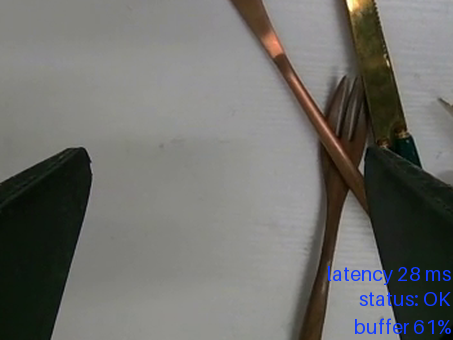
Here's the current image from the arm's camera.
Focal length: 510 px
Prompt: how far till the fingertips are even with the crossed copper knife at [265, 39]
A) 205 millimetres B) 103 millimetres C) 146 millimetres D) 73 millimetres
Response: B

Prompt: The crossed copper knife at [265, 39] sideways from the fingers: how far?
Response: right 18 millimetres

